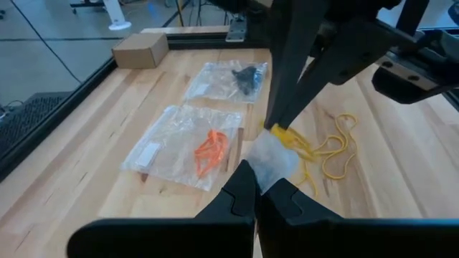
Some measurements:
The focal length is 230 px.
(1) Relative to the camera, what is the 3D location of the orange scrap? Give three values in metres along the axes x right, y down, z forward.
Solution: (-0.033, 0.032, 0.362)
